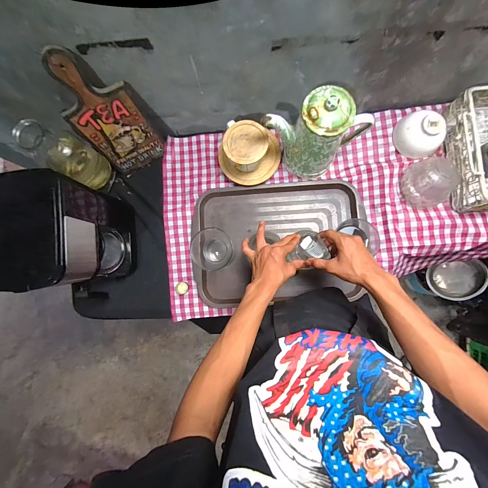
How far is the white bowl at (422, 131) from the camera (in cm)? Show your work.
Opposite edges: (392, 134), (446, 134)
Real span ≈ 12.4 cm
Apparent span = 446 - 392 = 54 px
Focal length ≈ 240 px
Distance from the camera = focal length · real span / apparent span = 240 · 12.4 / 54 = 55.1 cm
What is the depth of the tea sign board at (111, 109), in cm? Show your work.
Opposite edges: (41, 51), (159, 157)
Real span ≈ 34.2 cm
Apparent span = √((159 - 41)² + (157 - 51)²) = 159 px
Distance from the camera = focal length · real span / apparent span = 240 · 34.2 / 159 = 51.6 cm
